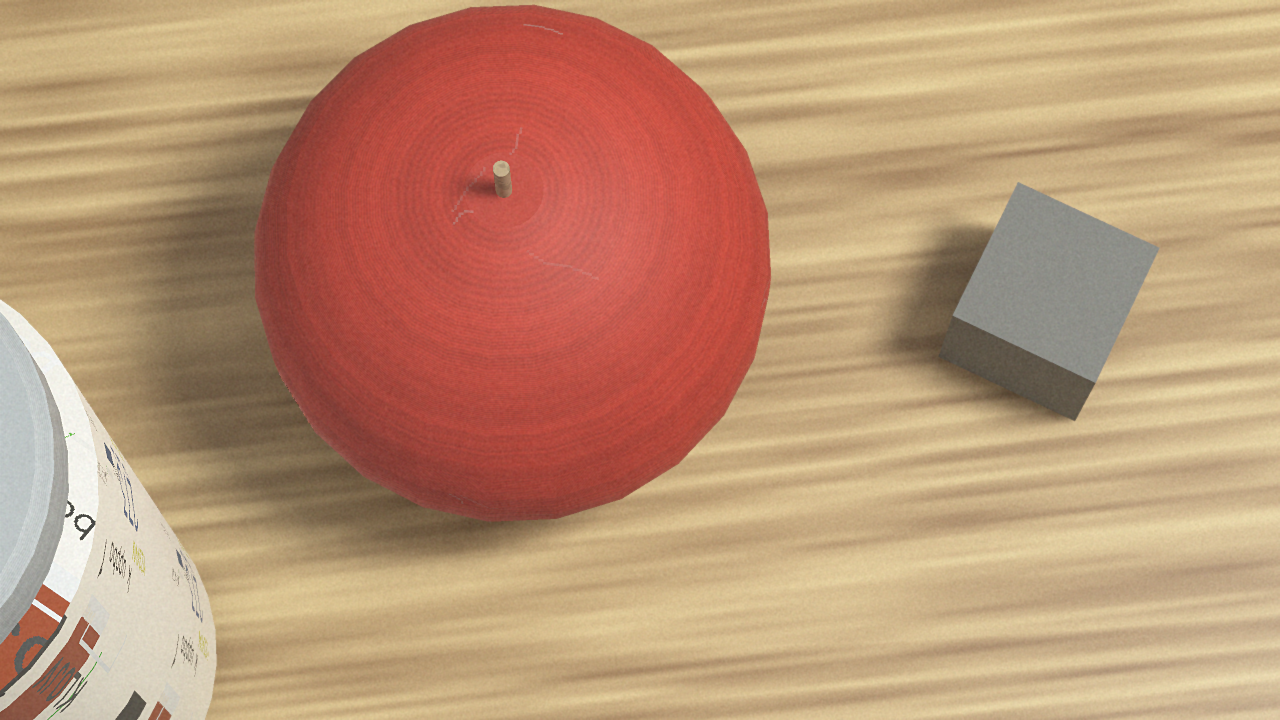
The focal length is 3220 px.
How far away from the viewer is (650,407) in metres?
0.499

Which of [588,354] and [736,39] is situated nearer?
[588,354]

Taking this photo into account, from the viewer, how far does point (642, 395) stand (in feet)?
1.629

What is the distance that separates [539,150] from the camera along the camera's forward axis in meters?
0.490

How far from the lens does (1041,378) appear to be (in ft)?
1.789

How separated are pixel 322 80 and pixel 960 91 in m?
0.114

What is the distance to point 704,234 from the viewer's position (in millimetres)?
498

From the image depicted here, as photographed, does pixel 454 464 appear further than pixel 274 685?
No

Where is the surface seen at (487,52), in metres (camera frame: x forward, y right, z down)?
(0.501, -0.024, -0.048)

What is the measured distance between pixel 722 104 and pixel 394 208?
0.101 m

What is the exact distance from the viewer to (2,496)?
0.402 meters

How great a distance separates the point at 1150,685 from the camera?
21.52 inches

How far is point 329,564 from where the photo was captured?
0.552 metres

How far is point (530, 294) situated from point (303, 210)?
0.133 ft

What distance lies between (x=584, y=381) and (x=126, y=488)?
0.076 meters

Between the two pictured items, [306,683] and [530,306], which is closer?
[530,306]

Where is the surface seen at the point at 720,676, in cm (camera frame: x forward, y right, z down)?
(54.7, 1.4, 5.4)

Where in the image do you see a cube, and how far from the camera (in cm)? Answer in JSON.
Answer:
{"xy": [1047, 301], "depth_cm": 53.7}
